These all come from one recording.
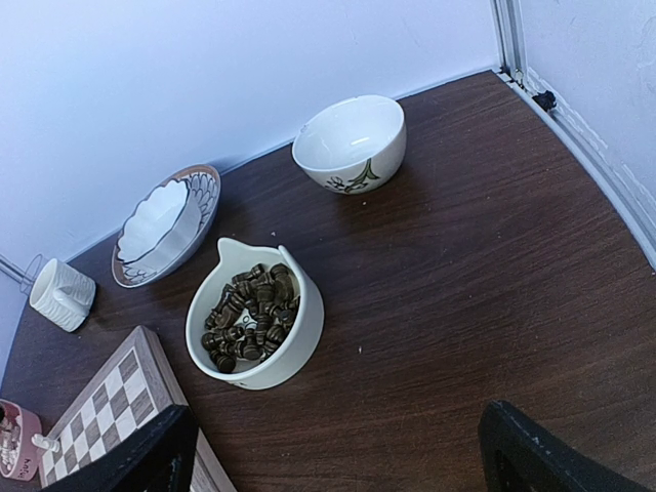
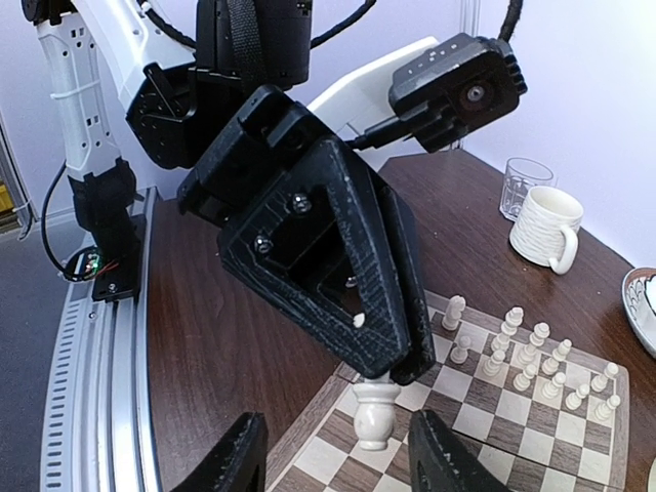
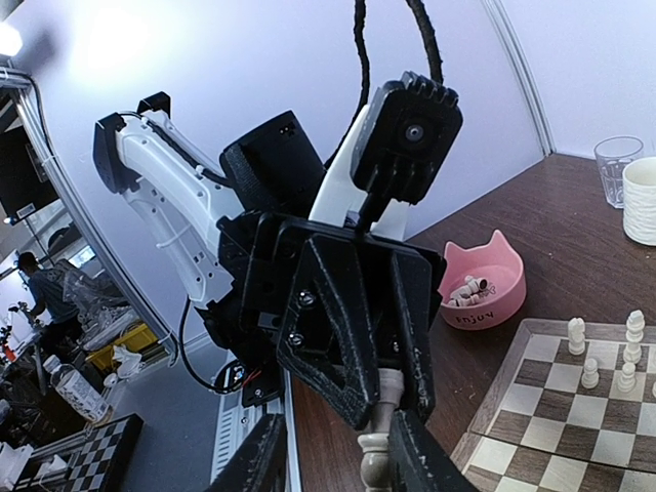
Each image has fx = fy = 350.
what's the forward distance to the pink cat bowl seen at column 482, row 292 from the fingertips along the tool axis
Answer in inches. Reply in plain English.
About 11.8 in.

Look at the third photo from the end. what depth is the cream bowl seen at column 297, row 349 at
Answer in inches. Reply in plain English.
Maybe 10.3 in.

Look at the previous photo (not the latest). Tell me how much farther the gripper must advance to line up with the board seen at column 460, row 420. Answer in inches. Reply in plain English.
I'd say 4.2 in.

